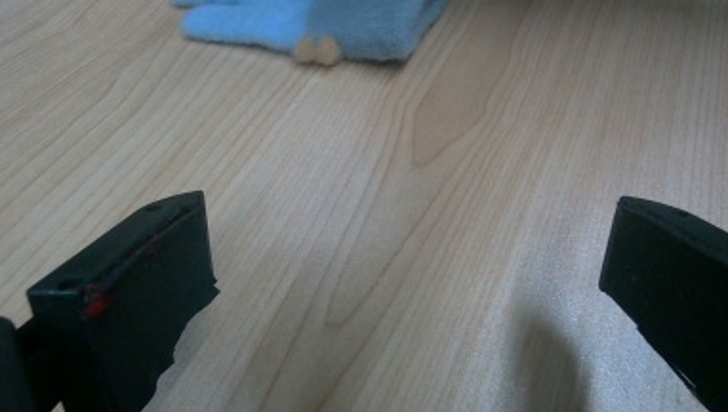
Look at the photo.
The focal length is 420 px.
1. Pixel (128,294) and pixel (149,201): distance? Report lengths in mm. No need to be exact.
82
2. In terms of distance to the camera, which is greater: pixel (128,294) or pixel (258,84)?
pixel (258,84)
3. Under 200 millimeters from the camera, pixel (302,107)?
Yes
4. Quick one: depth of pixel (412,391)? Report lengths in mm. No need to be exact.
102
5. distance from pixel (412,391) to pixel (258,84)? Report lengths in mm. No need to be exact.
123
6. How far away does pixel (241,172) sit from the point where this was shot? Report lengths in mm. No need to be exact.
140
